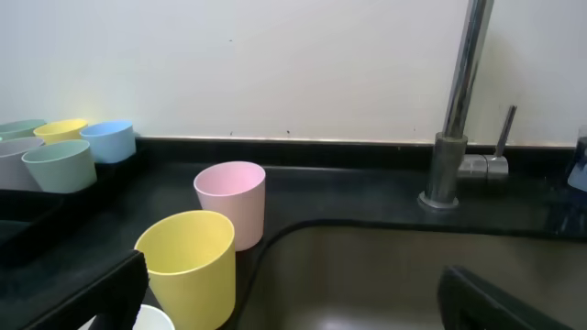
Would the pink cup remain out ahead of the end effector after it moves 0.1 m forward? Return JSON.
=> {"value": true}
Along the approach axis, how far is the faucet ahead of the jaws in m? Return JSON.
=> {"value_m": 0.254}
Along the gripper's pointing direction, how far is the fingertip plane from the black tray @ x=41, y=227 in m? Return JSON.
=> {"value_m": 0.188}
